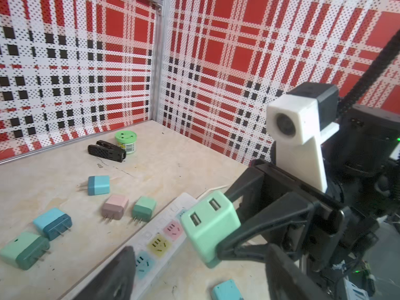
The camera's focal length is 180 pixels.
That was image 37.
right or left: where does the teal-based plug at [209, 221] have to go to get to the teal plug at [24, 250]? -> Left
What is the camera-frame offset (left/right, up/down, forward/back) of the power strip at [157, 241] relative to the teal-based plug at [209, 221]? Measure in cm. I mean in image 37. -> 8.7 cm to the left, 10.5 cm down, 20.1 cm forward
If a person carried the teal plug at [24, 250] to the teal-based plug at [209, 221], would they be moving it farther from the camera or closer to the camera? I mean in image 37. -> Closer
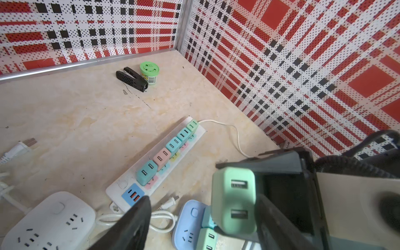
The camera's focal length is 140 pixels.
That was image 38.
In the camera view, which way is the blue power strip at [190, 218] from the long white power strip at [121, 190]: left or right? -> Right
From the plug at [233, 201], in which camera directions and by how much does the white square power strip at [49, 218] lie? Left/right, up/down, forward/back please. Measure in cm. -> 28.9 cm to the left, 10.3 cm down, 14.5 cm forward
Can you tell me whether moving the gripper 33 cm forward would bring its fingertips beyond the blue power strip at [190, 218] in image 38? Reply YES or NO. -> YES
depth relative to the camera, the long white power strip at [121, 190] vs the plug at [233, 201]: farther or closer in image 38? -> Farther
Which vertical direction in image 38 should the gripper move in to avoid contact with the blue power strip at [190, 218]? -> Up
